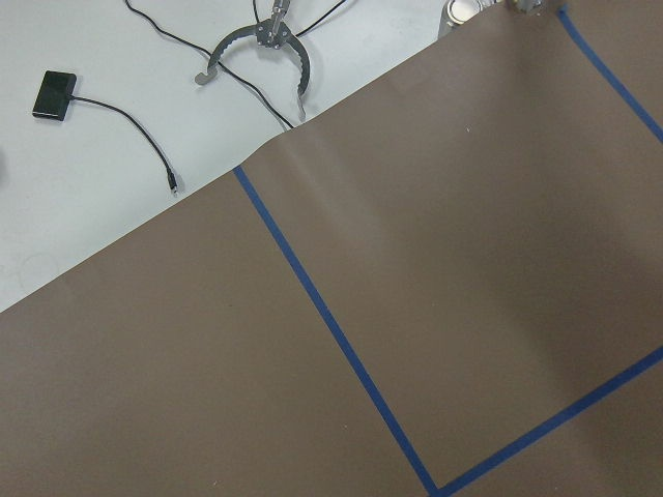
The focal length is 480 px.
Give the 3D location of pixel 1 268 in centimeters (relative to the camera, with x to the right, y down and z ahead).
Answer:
(-45.7, 2.5, 66.3)

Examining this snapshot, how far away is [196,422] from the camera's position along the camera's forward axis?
49.7 cm

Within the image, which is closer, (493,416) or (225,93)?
(493,416)

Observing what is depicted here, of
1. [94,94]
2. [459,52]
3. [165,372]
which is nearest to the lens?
[165,372]

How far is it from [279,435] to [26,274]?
0.431 meters

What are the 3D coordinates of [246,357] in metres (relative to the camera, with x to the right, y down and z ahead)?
(-0.090, 0.113, 0.504)

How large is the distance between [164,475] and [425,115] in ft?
1.547

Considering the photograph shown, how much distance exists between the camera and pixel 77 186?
0.678 metres

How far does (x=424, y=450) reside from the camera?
0.468 metres

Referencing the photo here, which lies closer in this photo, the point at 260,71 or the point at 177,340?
the point at 177,340

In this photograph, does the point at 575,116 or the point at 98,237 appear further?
the point at 98,237

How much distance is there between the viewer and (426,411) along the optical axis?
0.475 meters

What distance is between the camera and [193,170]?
26.16 inches

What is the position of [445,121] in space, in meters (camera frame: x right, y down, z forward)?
(0.126, -0.142, 0.531)

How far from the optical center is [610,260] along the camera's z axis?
483mm

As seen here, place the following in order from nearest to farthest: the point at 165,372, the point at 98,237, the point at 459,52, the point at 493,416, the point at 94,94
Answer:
1. the point at 493,416
2. the point at 165,372
3. the point at 459,52
4. the point at 98,237
5. the point at 94,94

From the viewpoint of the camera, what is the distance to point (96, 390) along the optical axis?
0.514 metres

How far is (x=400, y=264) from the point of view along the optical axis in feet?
1.659

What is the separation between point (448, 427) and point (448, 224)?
204mm

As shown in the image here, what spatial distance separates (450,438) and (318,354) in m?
0.152

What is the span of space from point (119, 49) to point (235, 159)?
0.863 feet

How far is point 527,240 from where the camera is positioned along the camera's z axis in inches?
19.53

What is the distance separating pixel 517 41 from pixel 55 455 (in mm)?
675
